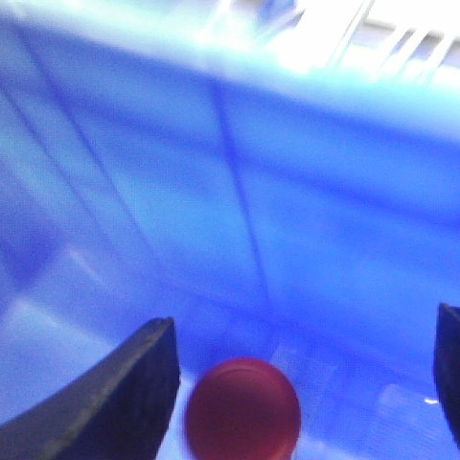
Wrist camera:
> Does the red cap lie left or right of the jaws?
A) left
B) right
A)
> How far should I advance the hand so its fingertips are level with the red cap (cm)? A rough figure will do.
3 centimetres
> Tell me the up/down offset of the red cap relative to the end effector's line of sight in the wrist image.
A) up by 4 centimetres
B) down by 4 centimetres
B)
